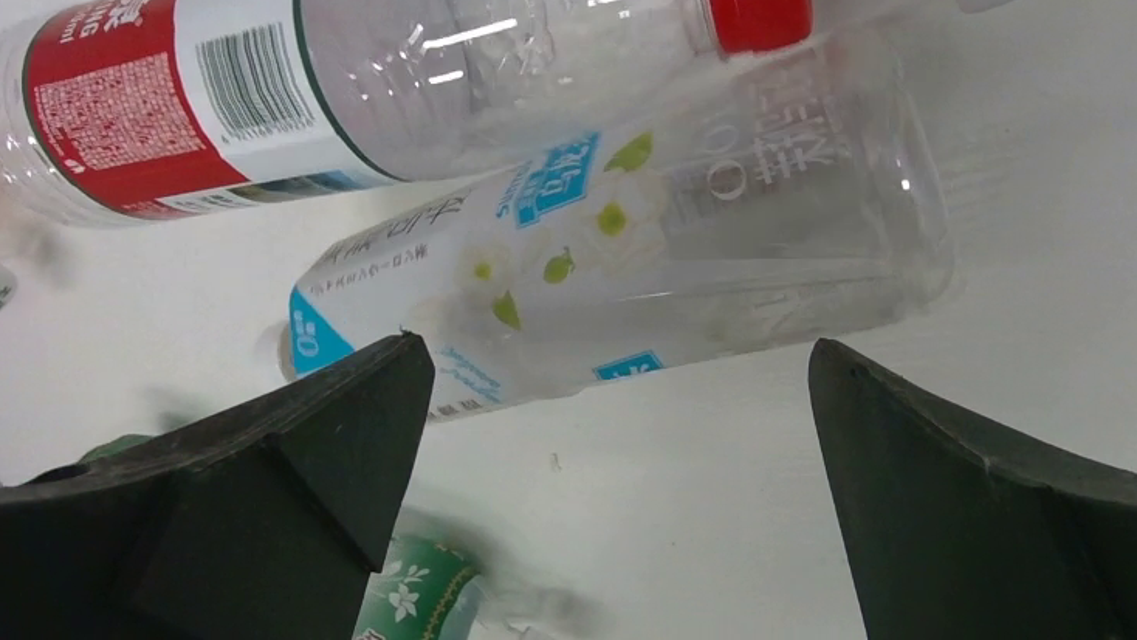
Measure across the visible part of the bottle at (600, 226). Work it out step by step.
Physical span ≈ 5.6 cm
Edges: (572, 141), (649, 370)
Span in pixels = √((649 - 572)² + (370 - 141)²) = 242 px
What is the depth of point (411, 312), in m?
0.162
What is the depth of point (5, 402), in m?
0.345
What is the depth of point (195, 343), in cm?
28.5
